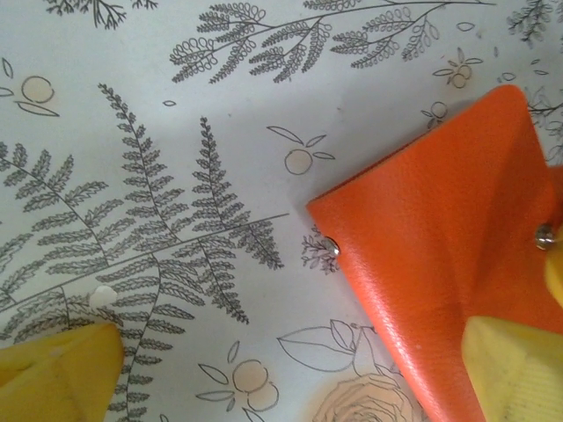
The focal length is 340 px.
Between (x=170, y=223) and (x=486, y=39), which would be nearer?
(x=170, y=223)

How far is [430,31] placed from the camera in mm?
113

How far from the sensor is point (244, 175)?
10.2 cm

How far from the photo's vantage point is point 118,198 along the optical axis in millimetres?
95

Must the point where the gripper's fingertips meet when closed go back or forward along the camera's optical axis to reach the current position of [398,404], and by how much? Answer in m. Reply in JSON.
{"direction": "forward", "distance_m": 0.020}

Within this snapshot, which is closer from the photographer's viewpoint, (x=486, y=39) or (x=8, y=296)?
(x=8, y=296)

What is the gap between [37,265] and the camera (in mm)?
91

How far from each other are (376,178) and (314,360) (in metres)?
0.06

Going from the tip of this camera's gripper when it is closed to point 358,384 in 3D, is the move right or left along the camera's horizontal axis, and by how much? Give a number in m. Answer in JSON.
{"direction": "right", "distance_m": 0.022}

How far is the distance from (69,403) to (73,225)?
44mm

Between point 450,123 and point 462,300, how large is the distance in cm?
5.1

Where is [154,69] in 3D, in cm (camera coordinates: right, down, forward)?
(-3.7, -4.0, 9.6)

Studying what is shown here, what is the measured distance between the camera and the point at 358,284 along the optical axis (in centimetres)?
10.0

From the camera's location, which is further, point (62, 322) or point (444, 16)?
point (444, 16)

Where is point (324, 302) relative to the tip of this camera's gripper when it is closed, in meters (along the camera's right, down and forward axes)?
(0.011, -0.006, 0.014)

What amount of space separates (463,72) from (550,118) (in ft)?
0.13

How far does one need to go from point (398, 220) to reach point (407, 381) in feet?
0.18

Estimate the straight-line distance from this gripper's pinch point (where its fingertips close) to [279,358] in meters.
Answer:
0.02

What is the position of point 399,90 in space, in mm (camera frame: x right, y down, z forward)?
(38, -40, 112)

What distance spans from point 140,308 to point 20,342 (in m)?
0.03

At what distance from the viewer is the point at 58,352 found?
7.4 centimetres

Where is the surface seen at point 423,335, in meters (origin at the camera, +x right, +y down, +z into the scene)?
(0.041, 0.036, 0.099)

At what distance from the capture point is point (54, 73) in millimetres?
91

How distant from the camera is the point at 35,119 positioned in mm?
90

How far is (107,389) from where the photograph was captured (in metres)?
0.09
